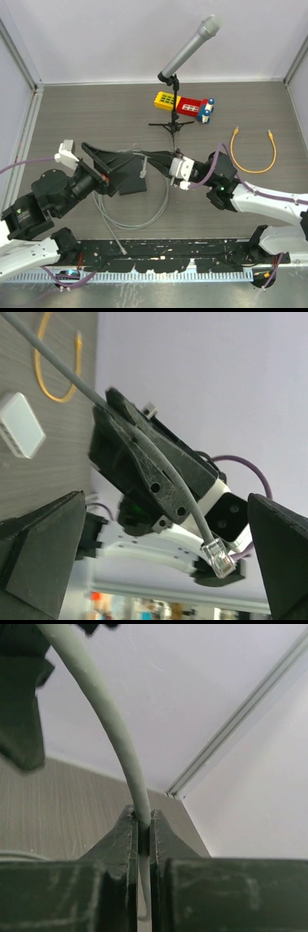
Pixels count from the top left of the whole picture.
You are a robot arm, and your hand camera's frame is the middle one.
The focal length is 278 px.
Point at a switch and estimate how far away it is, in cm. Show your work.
Pixel: (16, 424)
Edges: (1, 399), (37, 452)
Span in pixels = √((37 - 1)² + (452 - 399)²) = 64 px
Physical span ≈ 11.2 cm
Distance = focal length · physical span / span in pixels = 278 · 11.2 / 64 = 48.6 cm
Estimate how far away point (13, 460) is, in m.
0.502
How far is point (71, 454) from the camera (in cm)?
70.6
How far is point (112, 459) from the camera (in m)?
0.229
